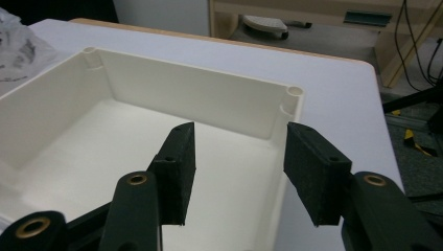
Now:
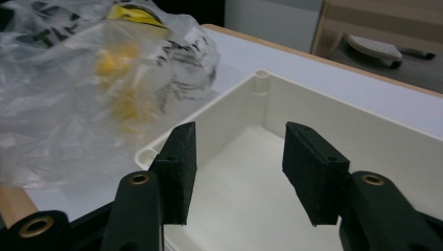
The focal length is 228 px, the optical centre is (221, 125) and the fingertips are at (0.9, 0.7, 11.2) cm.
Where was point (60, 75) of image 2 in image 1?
out of view
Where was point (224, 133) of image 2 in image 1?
[64, 111]
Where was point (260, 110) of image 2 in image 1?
[104, 84]
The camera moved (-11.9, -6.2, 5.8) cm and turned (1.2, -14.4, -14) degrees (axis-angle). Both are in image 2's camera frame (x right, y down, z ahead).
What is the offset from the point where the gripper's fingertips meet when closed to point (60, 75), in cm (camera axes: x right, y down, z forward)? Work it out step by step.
In image 1: out of view, so can't triangulate
Depth ≈ 22.1 cm
Right of the camera = (x - centre x) · depth / focal length = (60 - 221) · 22.1 / 228 = -15.6 cm
Down from the camera = (y - centre y) · depth / focal length = (75 - 125) · 22.1 / 228 = -4.8 cm
From the fingertips = (right, down, depth) - fingertips = (-15.6, -4.8, 22.1) - (0.9, 0.7, 11.2) = (-16.5, -5.5, 10.9) cm
If I closed now, would that point be between the fingertips? no
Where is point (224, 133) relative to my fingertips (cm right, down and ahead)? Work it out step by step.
In image 1: (64, 111)
Lens distortion: small
With the camera's turn undone = (64, 111) rotated by (-1.2, 14.4, 14) degrees = (143, 91)
Shift in x = 143 - 224 = -81 px
Pixels from centre = 143 - 221 = -78 px
Depth = (focal length · move right - pixels from centre · move ahead) / shift = (228 · (-11.9) - (-78) · 5.8) / (-81) = (-2713.2 - (-452.4)) / (-81) = -2260.8 / (-81) = 27.9 cm
Right of the camera = (x - centre x) · depth / focal length = (224 - 221) · 27.9 / 228 = 0.4 cm
Down from the camera = (y - centre y) · depth / focal length = (133 - 125) · 27.9 / 228 = 1.0 cm
From the fingertips = (right, down, depth) - fingertips = (0.4, 1.0, 27.9) - (0.9, 0.7, 11.2) = (-0.5, 0.3, 16.7) cm
If I closed now, would that point be between the fingertips? no
